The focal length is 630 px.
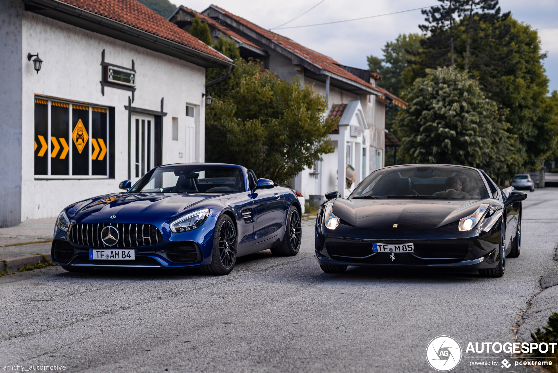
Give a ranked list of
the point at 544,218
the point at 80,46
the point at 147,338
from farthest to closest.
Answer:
the point at 544,218, the point at 80,46, the point at 147,338

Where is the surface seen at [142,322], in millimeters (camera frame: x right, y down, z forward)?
(-1072, 1063, 4965)

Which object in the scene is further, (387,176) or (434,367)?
(387,176)

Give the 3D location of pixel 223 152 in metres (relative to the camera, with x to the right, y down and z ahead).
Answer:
(-1.76, -1.08, 19.97)

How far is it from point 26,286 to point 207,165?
3.01 m

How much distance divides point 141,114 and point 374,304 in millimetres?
12428

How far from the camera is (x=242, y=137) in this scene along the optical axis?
18688 mm

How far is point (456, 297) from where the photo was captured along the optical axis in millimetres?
5852

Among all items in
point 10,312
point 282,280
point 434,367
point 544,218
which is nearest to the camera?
point 434,367

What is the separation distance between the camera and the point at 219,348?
4.14 m

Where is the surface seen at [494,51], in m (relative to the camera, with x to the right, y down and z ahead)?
(16.65, -10.43, 48.97)

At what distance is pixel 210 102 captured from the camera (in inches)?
762

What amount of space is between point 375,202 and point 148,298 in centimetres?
295

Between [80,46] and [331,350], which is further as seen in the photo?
[80,46]

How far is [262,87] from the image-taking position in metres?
19.6

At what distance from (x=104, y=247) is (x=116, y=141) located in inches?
358

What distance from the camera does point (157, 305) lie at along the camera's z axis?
18.5 ft

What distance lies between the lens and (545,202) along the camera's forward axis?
92.2 feet

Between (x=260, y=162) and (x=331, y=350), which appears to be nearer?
(x=331, y=350)

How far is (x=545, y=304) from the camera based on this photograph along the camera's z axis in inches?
209

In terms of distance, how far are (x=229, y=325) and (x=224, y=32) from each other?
2221 centimetres

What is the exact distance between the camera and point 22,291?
20.9ft

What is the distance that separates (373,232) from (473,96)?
1338 inches
